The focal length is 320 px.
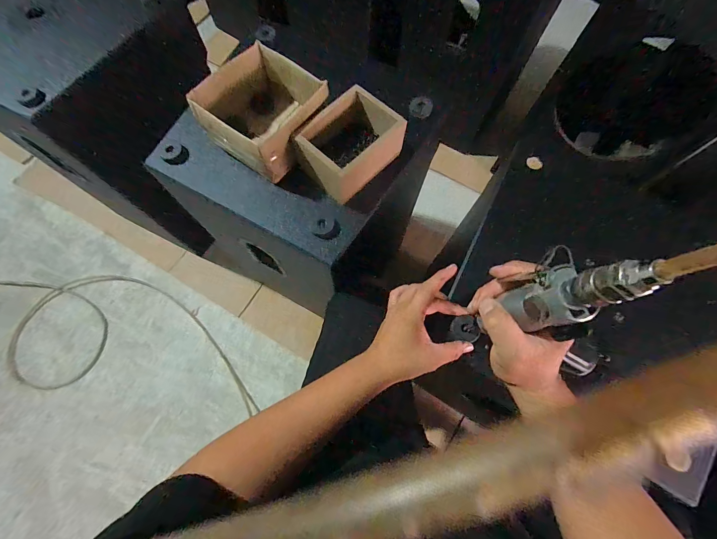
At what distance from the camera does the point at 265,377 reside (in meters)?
1.049

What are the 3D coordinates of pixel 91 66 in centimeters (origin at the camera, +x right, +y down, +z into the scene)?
(-55.7, -42.2, 66.2)

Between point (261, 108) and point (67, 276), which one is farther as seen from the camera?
point (67, 276)

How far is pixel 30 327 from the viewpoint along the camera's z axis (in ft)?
3.352

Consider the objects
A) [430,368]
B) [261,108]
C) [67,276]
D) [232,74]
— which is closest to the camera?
[430,368]

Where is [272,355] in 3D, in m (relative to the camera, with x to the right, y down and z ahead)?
(-0.290, 0.288, 1.069)

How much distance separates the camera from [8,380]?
1000 millimetres

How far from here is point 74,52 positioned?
0.636m

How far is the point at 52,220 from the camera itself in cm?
111.5

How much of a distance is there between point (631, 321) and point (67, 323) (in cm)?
149.8

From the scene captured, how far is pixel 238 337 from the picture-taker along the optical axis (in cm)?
108.3

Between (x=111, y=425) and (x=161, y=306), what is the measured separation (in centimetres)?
38.6

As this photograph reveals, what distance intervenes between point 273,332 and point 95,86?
30.71 inches

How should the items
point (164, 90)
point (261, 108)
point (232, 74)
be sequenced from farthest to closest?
point (164, 90) → point (261, 108) → point (232, 74)

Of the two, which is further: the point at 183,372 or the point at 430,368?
the point at 183,372

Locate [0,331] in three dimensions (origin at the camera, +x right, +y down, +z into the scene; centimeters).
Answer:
(-110.5, 19.1, 98.1)

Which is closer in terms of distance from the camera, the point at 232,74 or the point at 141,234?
the point at 232,74

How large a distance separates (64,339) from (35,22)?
0.888 metres

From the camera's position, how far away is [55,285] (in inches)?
43.06

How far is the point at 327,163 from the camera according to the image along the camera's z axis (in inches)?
17.33

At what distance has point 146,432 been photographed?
37.13 inches

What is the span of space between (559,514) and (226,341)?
100.6 cm

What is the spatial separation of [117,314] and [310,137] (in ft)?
3.368
